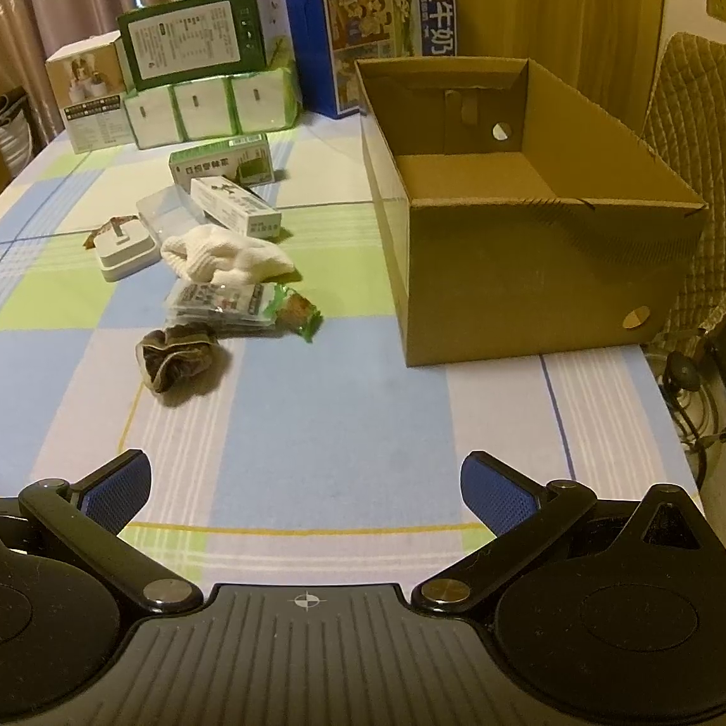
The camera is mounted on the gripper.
Prompt: From where the camera stands, is the white cloth or the green box at (217, 29) closer? Tell me briefly.
Response: The white cloth, I think.

Prompt: Could a parallel gripper set to 4 inches close around the white cloth? Reply YES or NO.
Response: YES

